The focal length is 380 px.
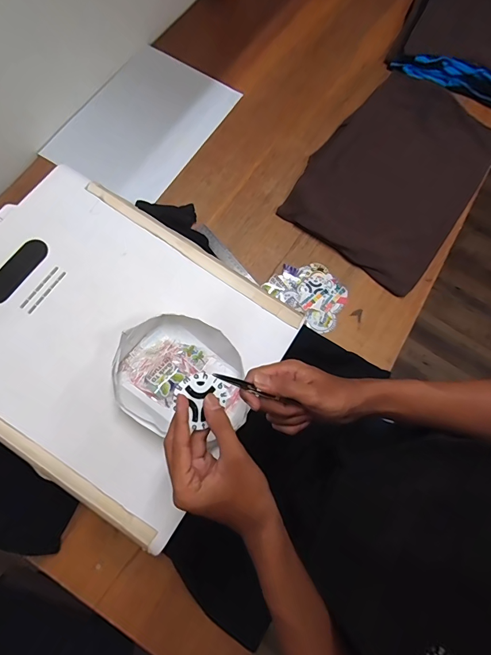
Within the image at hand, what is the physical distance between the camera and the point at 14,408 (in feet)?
1.762

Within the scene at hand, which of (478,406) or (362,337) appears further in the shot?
(362,337)

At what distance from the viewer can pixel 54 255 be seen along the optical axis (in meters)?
0.600

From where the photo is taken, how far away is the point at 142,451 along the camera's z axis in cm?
55.6

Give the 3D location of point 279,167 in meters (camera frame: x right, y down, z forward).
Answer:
(0.079, -0.378, 0.881)

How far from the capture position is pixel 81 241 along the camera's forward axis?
61.1 cm

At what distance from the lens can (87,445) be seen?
543 millimetres

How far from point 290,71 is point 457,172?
487 mm

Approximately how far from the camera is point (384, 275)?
0.819m

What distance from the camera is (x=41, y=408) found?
0.541 metres

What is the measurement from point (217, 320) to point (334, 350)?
255 millimetres

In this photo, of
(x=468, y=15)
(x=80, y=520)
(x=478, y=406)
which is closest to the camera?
(x=478, y=406)

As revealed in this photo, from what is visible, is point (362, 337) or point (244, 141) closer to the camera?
point (362, 337)

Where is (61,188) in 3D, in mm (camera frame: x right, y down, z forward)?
(-311, -236, 628)

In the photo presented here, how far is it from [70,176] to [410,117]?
806 mm

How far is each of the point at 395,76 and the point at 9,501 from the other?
127.9 cm

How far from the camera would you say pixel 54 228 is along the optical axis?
611 millimetres

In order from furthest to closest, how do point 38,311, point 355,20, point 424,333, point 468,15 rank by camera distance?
1. point 424,333
2. point 468,15
3. point 355,20
4. point 38,311

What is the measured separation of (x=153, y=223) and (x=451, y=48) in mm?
1287

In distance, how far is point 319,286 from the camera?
800 millimetres

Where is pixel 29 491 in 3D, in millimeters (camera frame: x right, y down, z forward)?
(-377, 285, 673)

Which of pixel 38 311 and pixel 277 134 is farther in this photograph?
pixel 277 134

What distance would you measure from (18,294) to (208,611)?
583 mm
